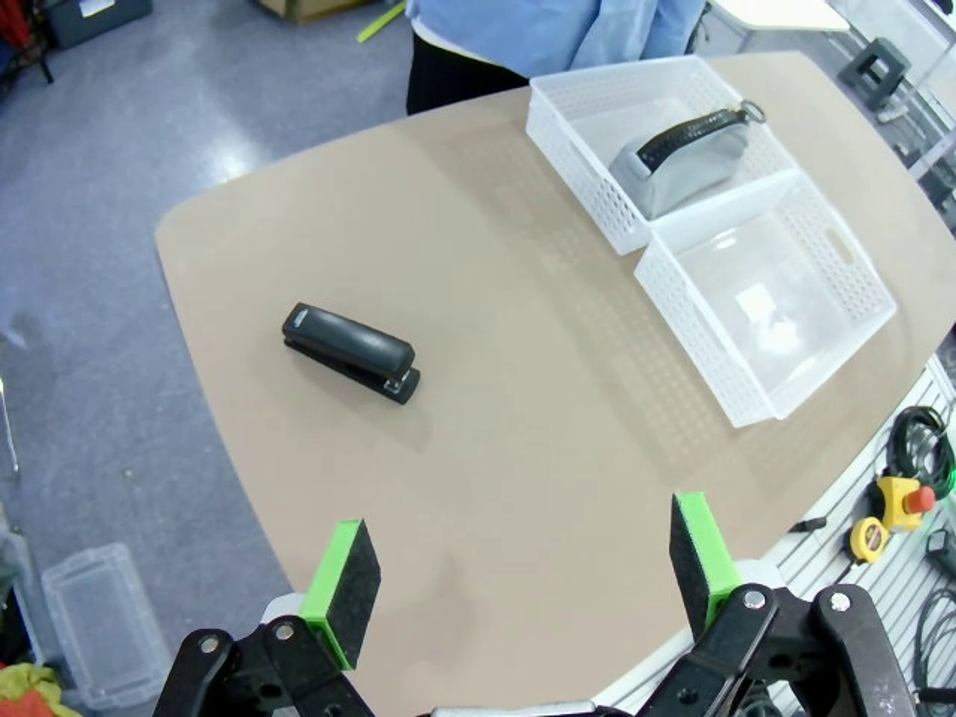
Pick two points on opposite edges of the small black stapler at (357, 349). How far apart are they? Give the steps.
Real size: about 12.1 cm
Endpoints: (288, 315), (418, 380)
Size in pixels = sqrt((418 - 288)^2 + (380 - 315)^2) = 145 px
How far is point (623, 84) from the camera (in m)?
0.60
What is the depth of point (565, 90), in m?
0.56
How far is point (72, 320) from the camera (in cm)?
132.7
